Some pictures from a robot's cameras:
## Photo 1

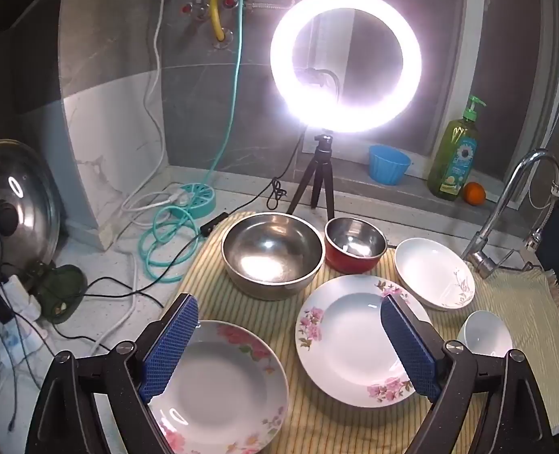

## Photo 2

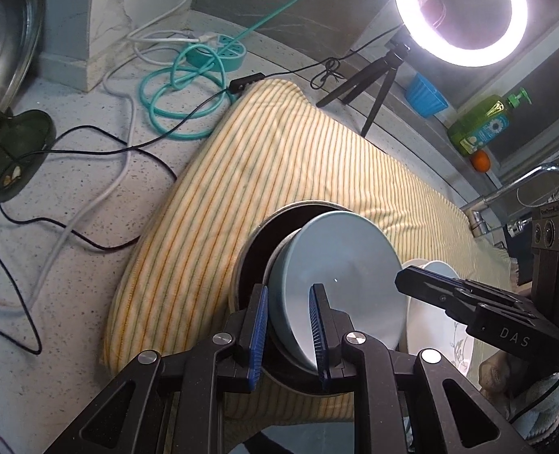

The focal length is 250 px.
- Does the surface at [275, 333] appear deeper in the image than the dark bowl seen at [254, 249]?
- no
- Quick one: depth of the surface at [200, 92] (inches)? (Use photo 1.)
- about 19.8 inches
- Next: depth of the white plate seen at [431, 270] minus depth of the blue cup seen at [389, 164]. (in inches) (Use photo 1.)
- about -3.8 inches
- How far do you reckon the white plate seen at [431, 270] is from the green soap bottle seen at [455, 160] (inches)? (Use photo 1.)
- about 11.0 inches
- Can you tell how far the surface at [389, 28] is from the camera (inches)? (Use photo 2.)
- about 16.1 inches
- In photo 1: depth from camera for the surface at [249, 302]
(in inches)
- about 13.8 inches
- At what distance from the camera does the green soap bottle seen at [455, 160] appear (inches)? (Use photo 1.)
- about 18.6 inches
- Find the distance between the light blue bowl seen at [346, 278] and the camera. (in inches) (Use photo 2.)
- about 6.6 inches
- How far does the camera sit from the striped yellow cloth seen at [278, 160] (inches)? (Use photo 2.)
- about 11.2 inches
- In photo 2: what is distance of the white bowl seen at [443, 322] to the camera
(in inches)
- about 10.4 inches
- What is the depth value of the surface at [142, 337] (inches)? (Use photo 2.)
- about 6.2 inches
